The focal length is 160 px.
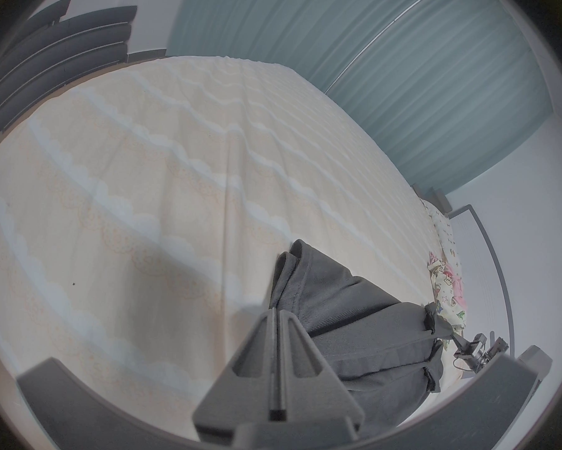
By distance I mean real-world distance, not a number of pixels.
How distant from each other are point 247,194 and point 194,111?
142 mm

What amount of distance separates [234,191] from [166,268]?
0.288 feet

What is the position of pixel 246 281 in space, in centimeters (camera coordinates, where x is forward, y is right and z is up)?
(11.7, -2.6, -4.3)

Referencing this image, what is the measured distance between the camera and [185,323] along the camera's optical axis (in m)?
0.083

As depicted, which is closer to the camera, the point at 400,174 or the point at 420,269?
the point at 420,269

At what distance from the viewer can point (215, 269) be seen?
0.110m

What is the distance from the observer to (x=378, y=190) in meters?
0.425

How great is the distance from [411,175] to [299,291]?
1.983m

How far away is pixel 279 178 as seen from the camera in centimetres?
19.5

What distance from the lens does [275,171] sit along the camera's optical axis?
197 mm

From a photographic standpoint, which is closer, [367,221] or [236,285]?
[236,285]

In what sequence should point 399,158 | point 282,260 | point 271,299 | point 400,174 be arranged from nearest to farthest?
point 271,299
point 282,260
point 400,174
point 399,158

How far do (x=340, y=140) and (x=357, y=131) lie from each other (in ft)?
1.540

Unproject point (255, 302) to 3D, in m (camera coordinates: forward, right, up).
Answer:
(0.114, -0.019, -0.058)

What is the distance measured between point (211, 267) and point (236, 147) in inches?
5.44

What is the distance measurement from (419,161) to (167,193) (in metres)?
1.977

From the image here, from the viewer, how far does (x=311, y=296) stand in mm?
127

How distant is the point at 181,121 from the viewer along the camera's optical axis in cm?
15.2

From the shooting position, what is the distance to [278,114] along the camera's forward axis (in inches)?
11.67

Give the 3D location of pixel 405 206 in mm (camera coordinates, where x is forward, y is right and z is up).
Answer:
(607, 545, 84)

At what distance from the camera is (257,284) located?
0.121 metres

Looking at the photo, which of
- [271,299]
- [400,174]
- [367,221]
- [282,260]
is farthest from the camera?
[400,174]

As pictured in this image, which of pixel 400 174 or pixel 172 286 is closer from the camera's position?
pixel 172 286
